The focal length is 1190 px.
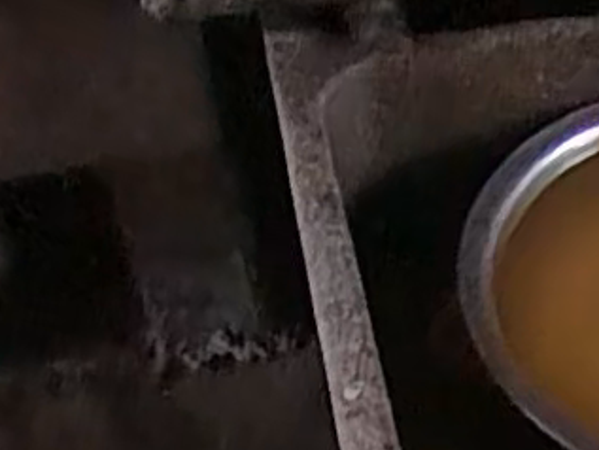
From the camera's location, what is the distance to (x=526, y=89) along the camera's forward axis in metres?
0.80

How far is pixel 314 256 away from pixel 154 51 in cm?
41.1

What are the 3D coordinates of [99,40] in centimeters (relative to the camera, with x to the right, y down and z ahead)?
(-15.2, -14.5, 99.0)

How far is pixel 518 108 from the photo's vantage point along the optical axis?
804 millimetres

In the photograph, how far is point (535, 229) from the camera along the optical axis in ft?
2.56

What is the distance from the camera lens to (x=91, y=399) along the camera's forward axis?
1349 millimetres

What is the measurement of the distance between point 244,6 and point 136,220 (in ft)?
1.66

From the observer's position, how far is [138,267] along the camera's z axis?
4.163 ft

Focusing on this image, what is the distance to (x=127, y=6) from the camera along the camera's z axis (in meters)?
0.97

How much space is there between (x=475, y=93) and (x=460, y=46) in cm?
3.9

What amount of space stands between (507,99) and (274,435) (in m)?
0.65

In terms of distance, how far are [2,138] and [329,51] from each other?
0.38 metres

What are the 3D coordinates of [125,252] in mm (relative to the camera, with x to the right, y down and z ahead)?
(-170, 28, 1265)

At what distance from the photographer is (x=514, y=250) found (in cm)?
78.3

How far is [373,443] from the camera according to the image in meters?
0.54

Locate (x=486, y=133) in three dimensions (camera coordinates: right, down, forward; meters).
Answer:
(0.130, -0.064, 0.819)

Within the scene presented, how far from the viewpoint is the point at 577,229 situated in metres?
0.78
